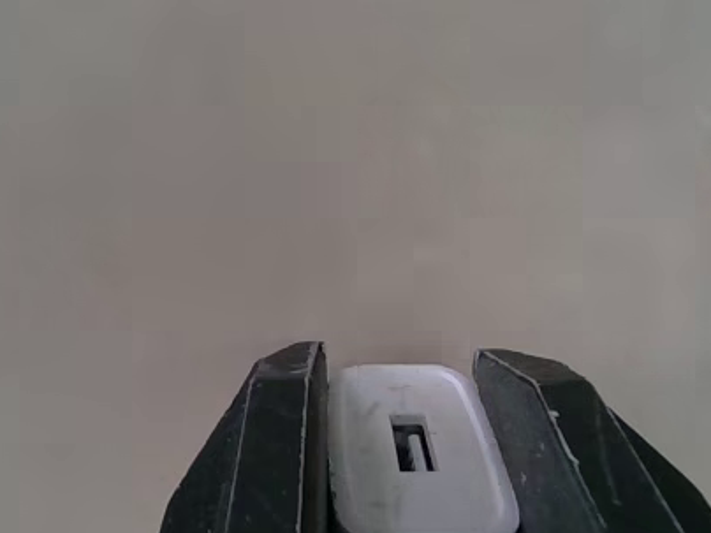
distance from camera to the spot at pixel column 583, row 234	12.5 centimeters
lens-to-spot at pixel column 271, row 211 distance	11.4 centimeters
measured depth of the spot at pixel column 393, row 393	10.0 centimeters
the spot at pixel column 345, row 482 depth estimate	8.2 centimeters
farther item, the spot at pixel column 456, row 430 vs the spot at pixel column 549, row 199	the spot at pixel column 549, row 199
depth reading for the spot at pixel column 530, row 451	7.8 centimeters
